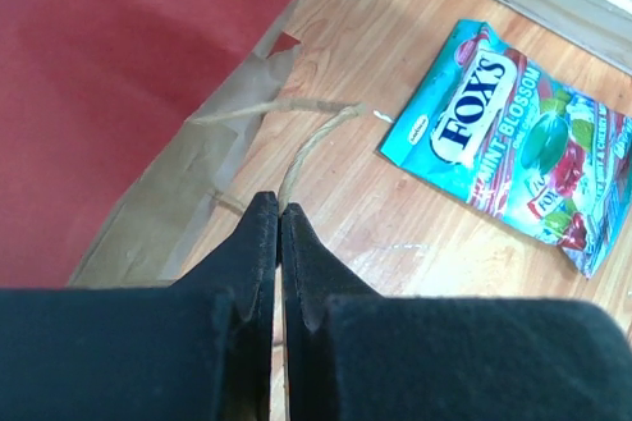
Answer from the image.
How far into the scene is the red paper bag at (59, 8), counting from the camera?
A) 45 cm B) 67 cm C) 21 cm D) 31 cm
C
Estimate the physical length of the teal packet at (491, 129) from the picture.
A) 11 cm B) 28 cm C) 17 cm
C
